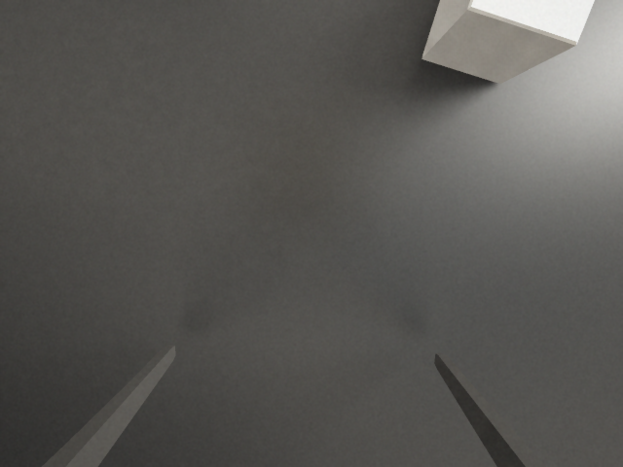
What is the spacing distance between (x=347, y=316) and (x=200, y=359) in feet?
0.17

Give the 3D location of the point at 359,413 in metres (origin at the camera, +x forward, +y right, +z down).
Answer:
(0.102, 0.017, 0.065)

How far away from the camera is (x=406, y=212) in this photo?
88 mm

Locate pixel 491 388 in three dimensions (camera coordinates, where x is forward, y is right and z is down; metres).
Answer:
(0.100, 0.064, 0.055)

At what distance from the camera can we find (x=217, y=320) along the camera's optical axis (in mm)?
94

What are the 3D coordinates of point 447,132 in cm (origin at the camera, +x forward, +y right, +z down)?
(8.4, 4.1, -3.0)

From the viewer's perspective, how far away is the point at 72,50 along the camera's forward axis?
0.259 feet

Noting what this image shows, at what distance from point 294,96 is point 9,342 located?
124 mm

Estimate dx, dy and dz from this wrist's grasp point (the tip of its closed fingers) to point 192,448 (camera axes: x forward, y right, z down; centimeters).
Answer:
(1.5, -4.2, 4.1)

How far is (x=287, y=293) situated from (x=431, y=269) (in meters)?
0.05

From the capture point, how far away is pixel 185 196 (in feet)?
0.28

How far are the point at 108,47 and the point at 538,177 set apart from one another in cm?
13.2

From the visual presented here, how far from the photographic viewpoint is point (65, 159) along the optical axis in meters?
0.08

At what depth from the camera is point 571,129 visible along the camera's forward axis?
0.08m

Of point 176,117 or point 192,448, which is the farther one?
point 192,448

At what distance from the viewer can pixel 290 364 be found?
98 millimetres

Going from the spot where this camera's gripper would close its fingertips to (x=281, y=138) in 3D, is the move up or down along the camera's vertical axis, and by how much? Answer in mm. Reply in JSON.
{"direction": "up", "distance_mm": 66}

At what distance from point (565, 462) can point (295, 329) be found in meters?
0.12

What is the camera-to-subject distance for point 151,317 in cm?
9.4

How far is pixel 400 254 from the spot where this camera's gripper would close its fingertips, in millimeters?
44

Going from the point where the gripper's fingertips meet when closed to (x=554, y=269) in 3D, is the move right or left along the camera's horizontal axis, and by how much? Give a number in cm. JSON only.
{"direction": "right", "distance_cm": 8.2}

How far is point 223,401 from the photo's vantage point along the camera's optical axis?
0.328ft

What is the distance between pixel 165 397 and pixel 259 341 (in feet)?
0.13
